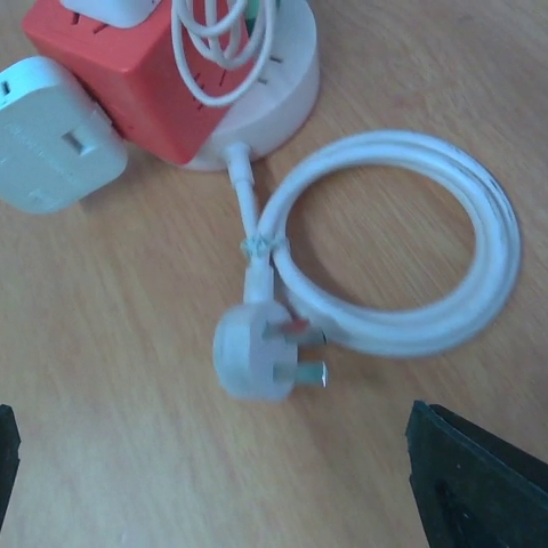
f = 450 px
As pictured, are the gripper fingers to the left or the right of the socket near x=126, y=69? right
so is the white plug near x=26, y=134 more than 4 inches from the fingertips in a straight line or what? yes
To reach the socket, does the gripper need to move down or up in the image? up
